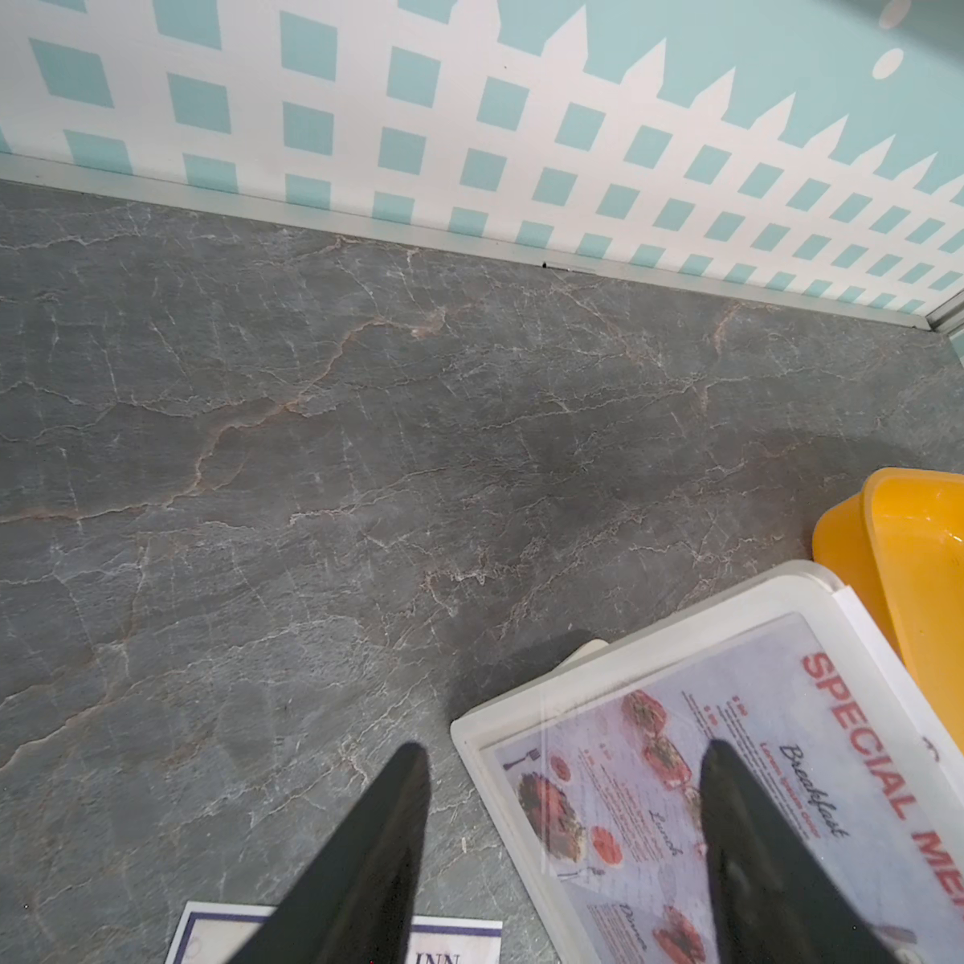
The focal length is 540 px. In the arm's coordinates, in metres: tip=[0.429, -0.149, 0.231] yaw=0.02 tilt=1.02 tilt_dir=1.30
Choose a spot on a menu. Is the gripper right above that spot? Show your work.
Menu: at (604, 768)
Going straight down, the gripper lands at: (383, 772)
Error right in the image ≈ 0.070 m
Error up in the image ≈ 0.001 m
Image right, in the arm's axes = (cos(yaw), sin(yaw)) = (cos(0.02), sin(0.02)) = (1.000, 0.020)
Image up, in the arm's axes = (-sin(yaw), cos(yaw)) = (-0.020, 1.000)
Move = error right × image right + error up × image up = 0.070 × (1.000, 0.020) + 0.001 × (-0.020, 1.000) = (0.070, 0.002) m
New position = tip + move = (0.429, -0.149) + (0.070, 0.002) = (0.499, -0.147) m
Length of the move = √(0.070² + 0.002²) = 0.070 m
Lined up (within 0.02 m)? 0.070 ≥ 0.02, so no
